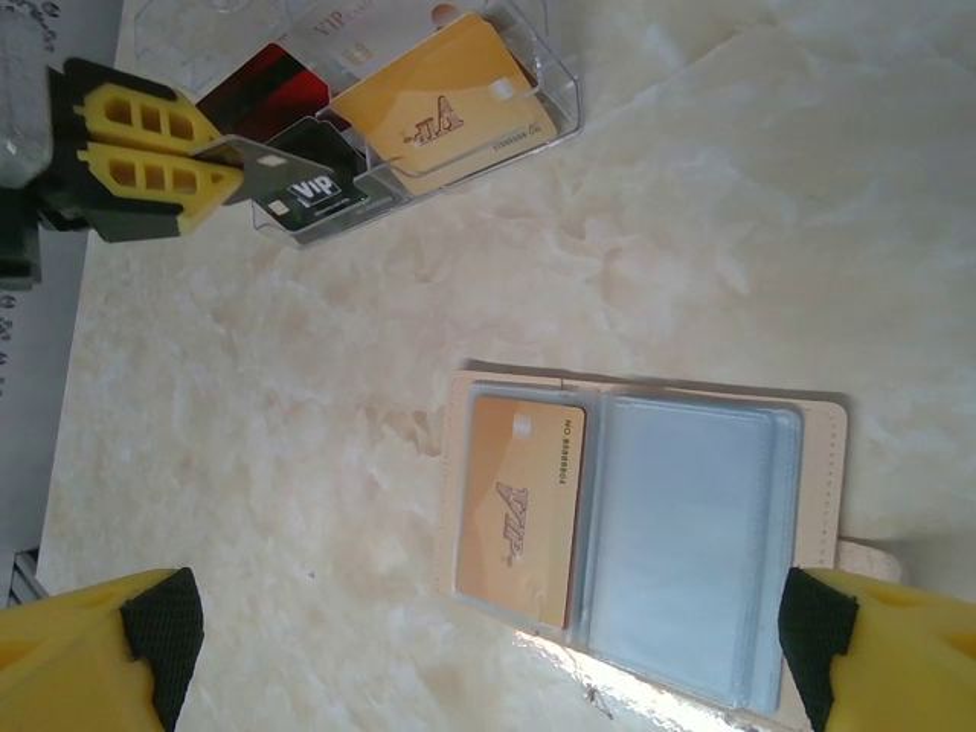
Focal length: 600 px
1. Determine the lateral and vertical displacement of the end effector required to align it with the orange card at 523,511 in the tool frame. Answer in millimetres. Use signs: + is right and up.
(14, -84)
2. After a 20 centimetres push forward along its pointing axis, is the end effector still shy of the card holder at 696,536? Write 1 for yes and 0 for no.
0
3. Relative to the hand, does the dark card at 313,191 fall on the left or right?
left
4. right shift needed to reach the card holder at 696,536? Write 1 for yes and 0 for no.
1
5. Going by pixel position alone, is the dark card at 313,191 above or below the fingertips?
above
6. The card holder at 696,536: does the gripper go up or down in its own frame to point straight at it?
down
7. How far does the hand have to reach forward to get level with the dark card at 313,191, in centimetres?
26.0
